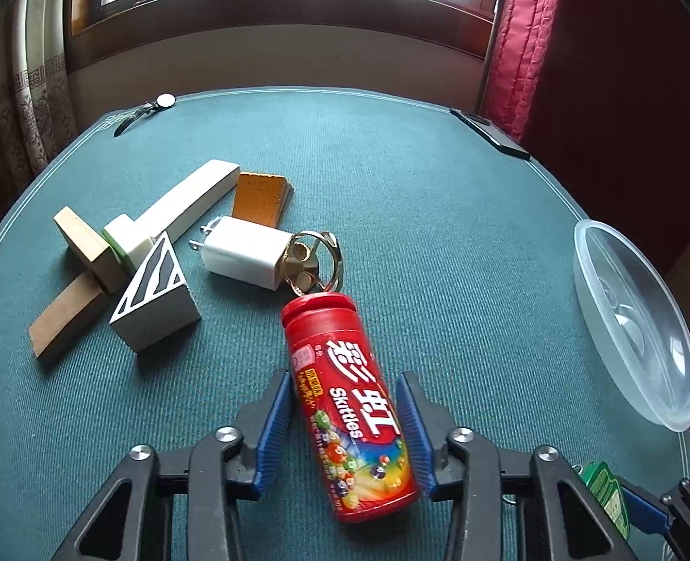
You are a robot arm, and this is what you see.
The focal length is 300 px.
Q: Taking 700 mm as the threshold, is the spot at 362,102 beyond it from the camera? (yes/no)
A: No.
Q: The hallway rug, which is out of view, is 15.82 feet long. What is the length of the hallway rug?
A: The hallway rug is 15.82 feet long.
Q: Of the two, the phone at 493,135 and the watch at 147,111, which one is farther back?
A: The phone.
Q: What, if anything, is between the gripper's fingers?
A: A red Skittles bottle is between the gripper's blue-padded fingers.
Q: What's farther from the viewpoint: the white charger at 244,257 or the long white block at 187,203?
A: The long white block.
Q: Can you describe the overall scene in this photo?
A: A table with a blue-green covering holds a red Skittles bottle, several blocks, a white plug adapter and a metal ring. A watch and a flat dark device lie near the far edge, and a clear plastic container sits on the right. Black gripper fingers with blue pads reach in from the bottom.
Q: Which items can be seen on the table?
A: Candy bottle, blocks, white charger, metal ring, watch, flat dark device, clear plastic container
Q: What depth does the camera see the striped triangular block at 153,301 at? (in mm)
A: 110 mm.
